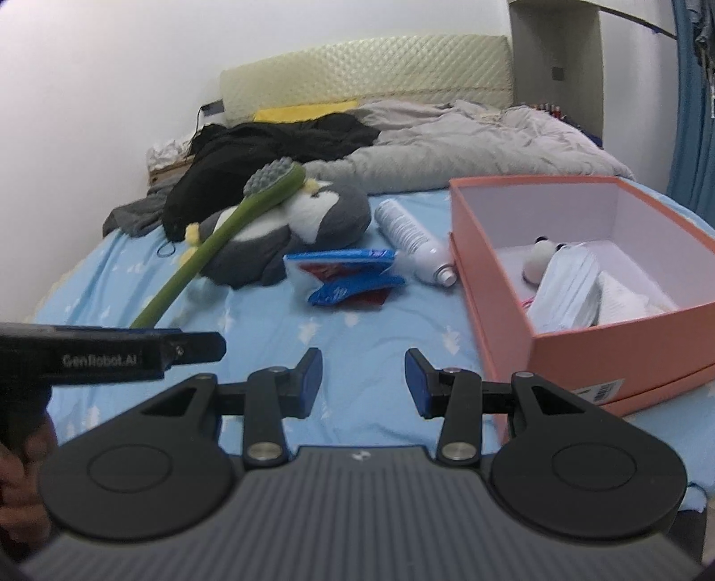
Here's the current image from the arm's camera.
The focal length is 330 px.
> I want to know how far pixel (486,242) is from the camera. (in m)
approx. 0.279 meters
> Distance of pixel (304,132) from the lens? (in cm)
approx. 79.7 centimeters
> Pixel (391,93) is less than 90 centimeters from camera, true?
nope
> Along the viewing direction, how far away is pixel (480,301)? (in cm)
approx. 31.8 centimeters
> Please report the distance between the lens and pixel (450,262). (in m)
approx. 0.424 meters
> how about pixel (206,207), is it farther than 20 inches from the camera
yep
